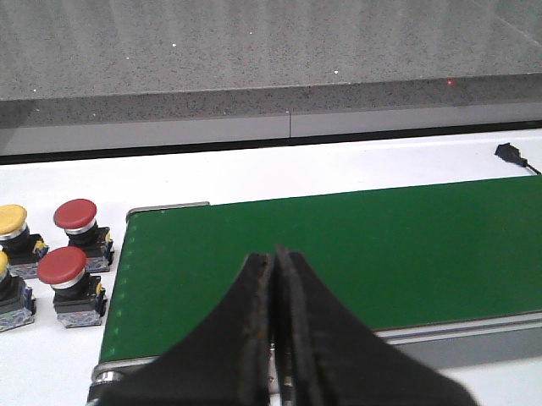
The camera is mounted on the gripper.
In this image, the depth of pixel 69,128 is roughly 21.7in.
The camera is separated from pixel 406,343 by 12.2in.
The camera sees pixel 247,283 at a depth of 3.8in.
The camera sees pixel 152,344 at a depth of 11.5in.
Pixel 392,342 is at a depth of 12.1in.
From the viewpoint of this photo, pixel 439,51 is 23.8in away.
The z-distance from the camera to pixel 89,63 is 23.3in.
